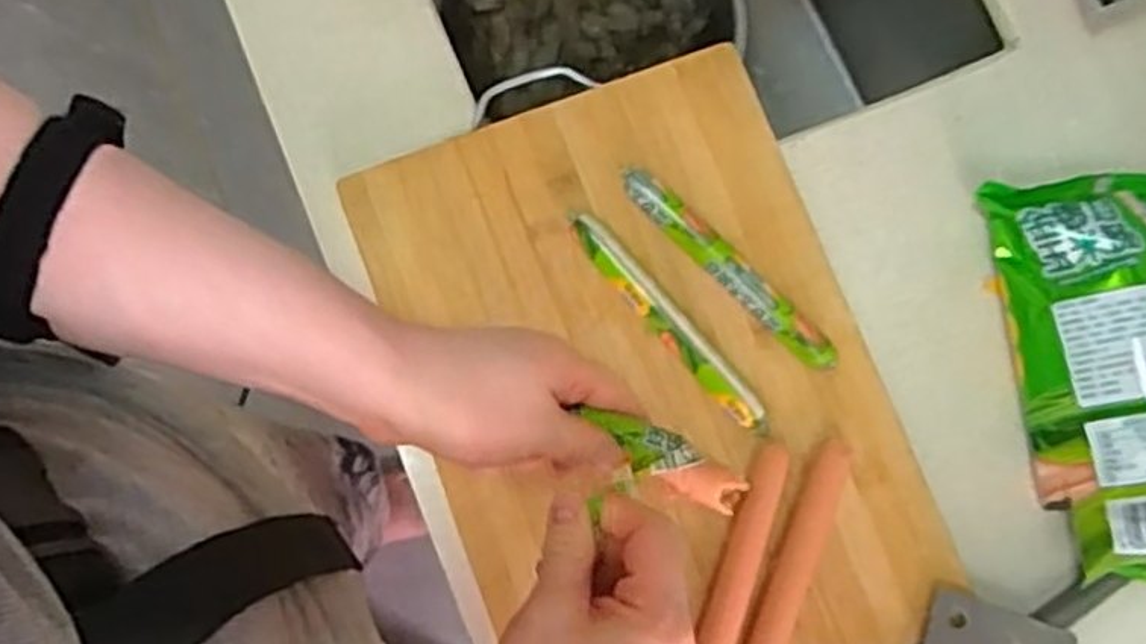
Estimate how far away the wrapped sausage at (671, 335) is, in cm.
56.6
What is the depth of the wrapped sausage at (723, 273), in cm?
57.2
